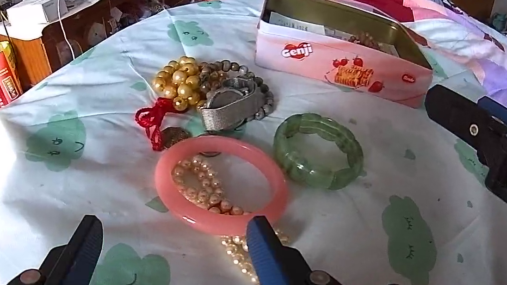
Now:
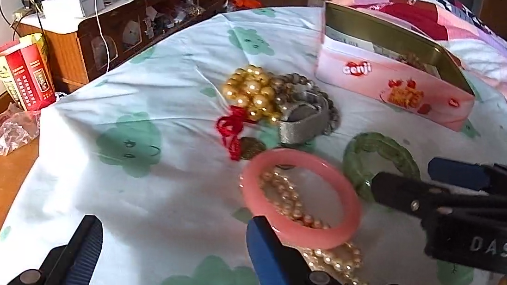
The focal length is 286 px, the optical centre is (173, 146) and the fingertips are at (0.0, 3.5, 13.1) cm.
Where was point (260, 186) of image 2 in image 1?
[176, 175]
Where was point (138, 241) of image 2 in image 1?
[51, 230]
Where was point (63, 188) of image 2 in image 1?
out of view
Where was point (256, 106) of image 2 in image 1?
[180, 96]
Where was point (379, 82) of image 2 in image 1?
[322, 62]
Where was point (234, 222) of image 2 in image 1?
[147, 211]
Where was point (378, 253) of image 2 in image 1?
[310, 238]
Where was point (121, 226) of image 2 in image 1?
[38, 216]
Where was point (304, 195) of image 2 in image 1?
[226, 181]
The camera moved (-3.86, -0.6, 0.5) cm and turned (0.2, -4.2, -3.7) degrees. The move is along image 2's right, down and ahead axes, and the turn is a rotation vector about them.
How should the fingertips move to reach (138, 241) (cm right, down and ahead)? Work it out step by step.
In image 1: (51, 230)
Lens distortion: too large to triangulate
Depth: about 13.7 cm
Right of the camera: about -1.8 cm
Down from the camera: about 4.7 cm
Offset = (right, down, depth) - fingertips = (-1.8, 4.7, 13.7) - (0.0, 3.5, 13.1) = (-1.8, 1.2, 0.6) cm
Would the fingertips close on that exact spot? maybe
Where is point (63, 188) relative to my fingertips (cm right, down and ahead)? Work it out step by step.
In image 1: out of view, so can't triangulate
Depth: about 16.4 cm
Right of the camera: about -6.8 cm
Down from the camera: about 2.5 cm
Offset = (right, down, depth) - fingertips = (-6.8, 2.5, 16.4) - (0.0, 3.5, 13.1) = (-6.8, -1.0, 3.3) cm
Would the fingertips close on that exact spot? no
